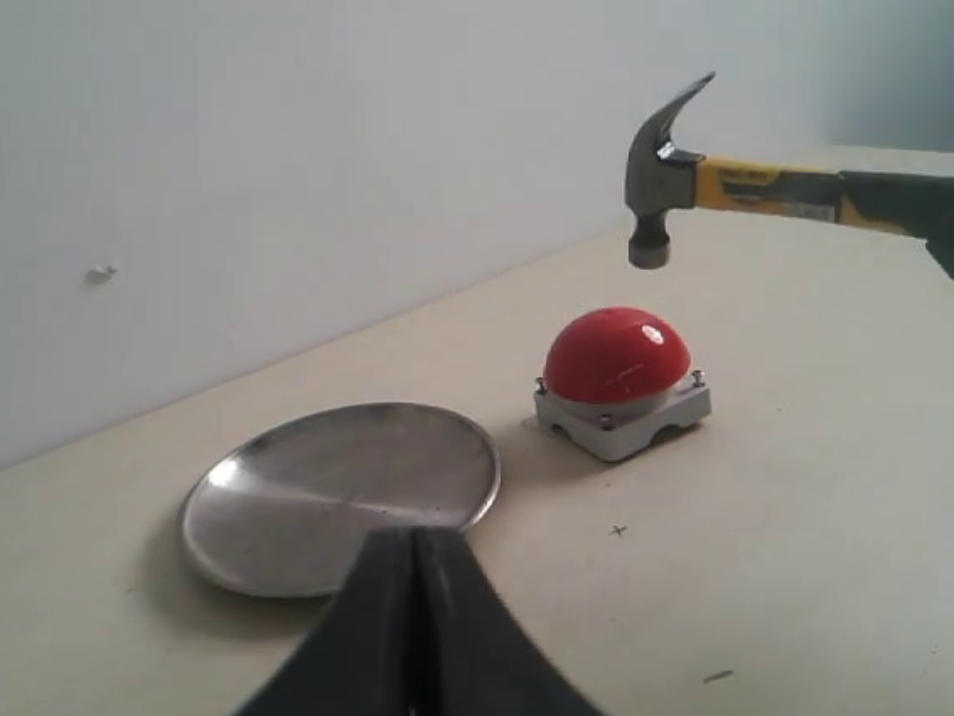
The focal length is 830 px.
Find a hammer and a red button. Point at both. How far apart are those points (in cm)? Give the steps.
Hammer: at (668, 177), depth ≈ 39.5 cm
Red button: at (619, 354), depth ≈ 50.5 cm
Offset in the image plane ≈ 8.2 cm
Depth offset = 50.5 - 39.5 = 11.0 cm
Distance = sqrt(offset in the image plane^2 + depth offset^2) = sqrt(8.2^2 + 11.0^2) = 13.7 cm
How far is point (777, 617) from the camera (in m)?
0.380
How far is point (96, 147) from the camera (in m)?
0.621
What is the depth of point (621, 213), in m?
0.928
